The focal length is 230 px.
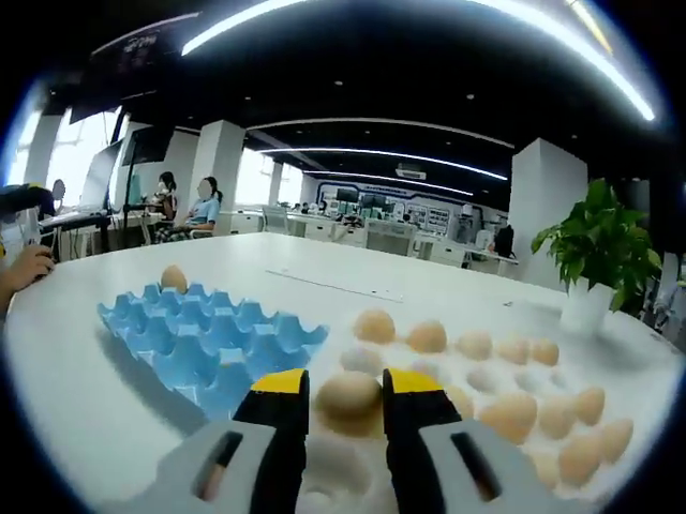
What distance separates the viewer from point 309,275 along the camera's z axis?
49.0 centimetres

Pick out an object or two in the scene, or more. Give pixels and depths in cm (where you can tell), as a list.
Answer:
- white sheet [332,284]: 45.5 cm
- potted plant [595,257]
- blue egg tray [204,341]: 14.6 cm
- brown egg [348,397]: 10.3 cm

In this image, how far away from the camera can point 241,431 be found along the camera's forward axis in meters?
0.05

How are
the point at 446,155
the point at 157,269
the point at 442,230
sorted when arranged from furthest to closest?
1. the point at 442,230
2. the point at 446,155
3. the point at 157,269

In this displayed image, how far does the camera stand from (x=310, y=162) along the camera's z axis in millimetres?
5034

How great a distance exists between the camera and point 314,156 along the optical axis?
499.9cm

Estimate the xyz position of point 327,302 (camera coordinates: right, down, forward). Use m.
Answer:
(-0.031, 0.060, 0.364)

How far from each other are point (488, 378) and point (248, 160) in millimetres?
5592

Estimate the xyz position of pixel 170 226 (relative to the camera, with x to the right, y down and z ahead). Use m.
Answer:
(-1.745, -0.391, 1.724)

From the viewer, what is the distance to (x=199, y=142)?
10.841 ft

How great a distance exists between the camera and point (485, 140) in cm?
292.3

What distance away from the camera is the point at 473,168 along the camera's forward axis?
409.3 cm

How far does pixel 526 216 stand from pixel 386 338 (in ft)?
11.39

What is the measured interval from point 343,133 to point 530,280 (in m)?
4.17

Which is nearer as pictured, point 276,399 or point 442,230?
point 276,399

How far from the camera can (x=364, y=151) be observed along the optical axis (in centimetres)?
453.9

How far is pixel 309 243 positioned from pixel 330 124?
376.5 centimetres

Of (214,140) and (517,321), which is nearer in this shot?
(517,321)
